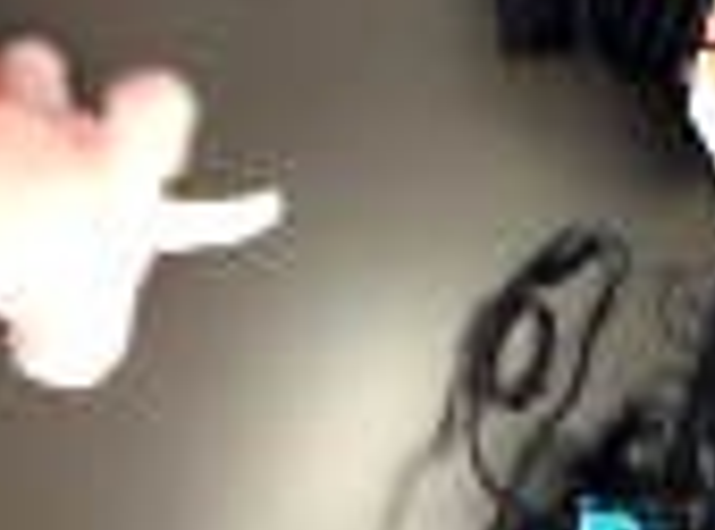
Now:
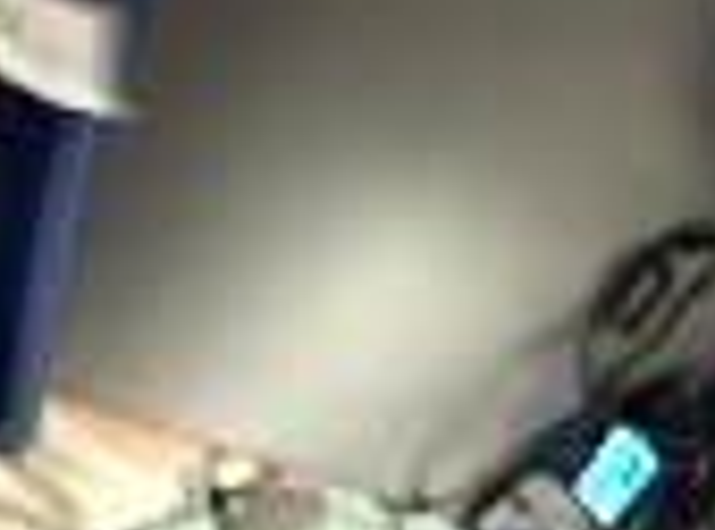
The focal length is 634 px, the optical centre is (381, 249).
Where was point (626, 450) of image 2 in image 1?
[603, 526]
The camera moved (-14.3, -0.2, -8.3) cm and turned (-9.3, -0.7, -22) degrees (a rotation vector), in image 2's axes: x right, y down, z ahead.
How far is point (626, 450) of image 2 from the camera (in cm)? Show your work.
Same point in image 1: (603, 526)
Lens distortion: too large to triangulate
Depth by eye: about 62.4 cm
